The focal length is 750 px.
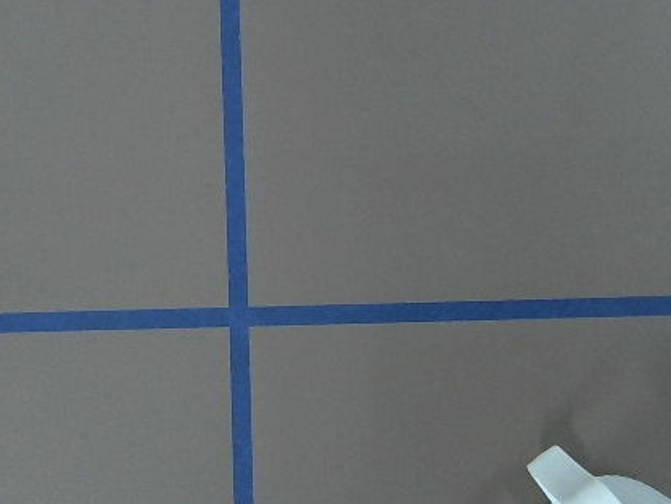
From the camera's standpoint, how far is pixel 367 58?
37.8 centimetres

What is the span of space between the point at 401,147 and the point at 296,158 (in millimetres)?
53

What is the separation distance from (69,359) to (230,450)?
0.094m

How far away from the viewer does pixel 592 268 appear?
38.6cm

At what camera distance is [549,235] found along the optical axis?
38.5 cm

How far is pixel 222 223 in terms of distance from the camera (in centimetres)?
37.6

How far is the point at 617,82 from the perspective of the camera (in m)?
0.385

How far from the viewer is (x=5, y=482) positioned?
1.225 feet

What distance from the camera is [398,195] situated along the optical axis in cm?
38.0

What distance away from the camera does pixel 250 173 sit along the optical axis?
1.235 ft

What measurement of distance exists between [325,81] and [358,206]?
0.066 m

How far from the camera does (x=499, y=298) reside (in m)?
0.384

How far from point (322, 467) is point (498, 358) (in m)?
0.105

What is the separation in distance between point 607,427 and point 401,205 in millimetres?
153

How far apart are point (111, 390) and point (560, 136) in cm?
26.1

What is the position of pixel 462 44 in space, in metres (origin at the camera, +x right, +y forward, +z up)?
(0.064, 0.381, 0.105)

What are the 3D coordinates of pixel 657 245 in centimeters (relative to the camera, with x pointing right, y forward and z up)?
(16.2, 38.8, 0.3)

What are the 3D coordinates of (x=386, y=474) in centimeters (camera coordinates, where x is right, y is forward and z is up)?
(2.6, 38.3, -11.3)
